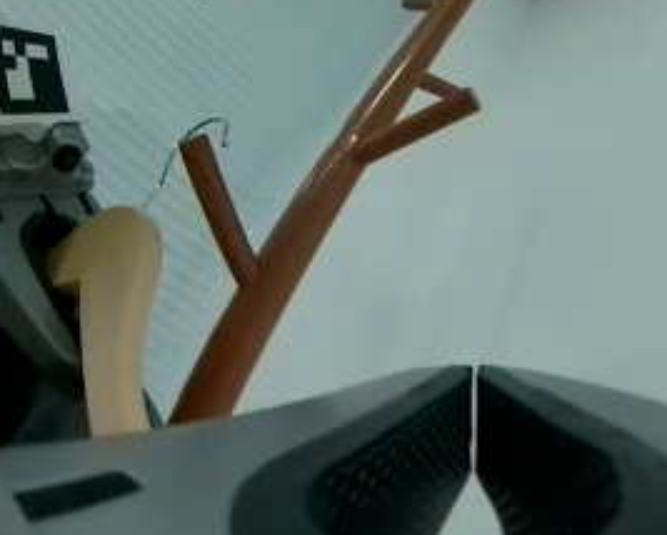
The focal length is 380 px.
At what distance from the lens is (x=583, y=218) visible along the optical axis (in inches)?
17.46

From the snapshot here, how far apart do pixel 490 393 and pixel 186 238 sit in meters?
0.553

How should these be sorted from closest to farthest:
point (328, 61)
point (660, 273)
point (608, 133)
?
point (660, 273) → point (608, 133) → point (328, 61)

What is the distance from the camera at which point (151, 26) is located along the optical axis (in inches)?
20.88

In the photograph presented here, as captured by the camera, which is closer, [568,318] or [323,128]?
[568,318]

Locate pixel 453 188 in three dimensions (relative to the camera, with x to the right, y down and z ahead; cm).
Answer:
(24.4, -16.1, 75.0)

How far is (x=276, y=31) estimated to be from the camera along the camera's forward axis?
59.9 cm

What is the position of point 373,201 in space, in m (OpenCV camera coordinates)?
(0.068, -0.117, 0.678)

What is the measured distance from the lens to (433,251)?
699 millimetres

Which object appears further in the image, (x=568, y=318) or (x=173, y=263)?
(x=173, y=263)

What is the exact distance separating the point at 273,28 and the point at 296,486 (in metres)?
0.701

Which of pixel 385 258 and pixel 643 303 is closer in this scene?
pixel 643 303

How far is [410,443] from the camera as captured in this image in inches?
3.10

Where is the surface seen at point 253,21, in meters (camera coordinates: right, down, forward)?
(-0.163, -0.403, 0.585)

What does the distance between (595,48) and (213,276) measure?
2.729 feet

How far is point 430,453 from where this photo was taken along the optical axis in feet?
0.282

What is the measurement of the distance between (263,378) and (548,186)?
1.762 feet

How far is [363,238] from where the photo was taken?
673mm

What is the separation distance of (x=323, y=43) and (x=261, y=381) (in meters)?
0.574

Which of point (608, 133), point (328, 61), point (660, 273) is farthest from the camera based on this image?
point (328, 61)

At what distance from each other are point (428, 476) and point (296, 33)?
0.702 metres

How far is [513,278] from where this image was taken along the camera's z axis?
1.679 feet

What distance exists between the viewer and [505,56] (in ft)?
2.627
